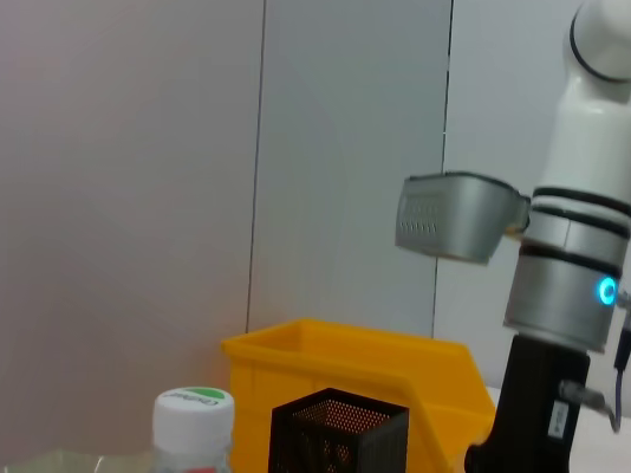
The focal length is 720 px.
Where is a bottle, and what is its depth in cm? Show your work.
Pixel: (193, 419)
Endpoints: (154, 430), (231, 430)
Size in pixels = 231 - 154 = 77 px
True size ~ 3.0 cm
Distance from the camera = focal length * true size / size in pixels = 720 * 3.0 / 77 = 28.1 cm
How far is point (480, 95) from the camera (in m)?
1.03
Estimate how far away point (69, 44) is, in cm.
52.7
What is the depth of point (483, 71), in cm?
102.6
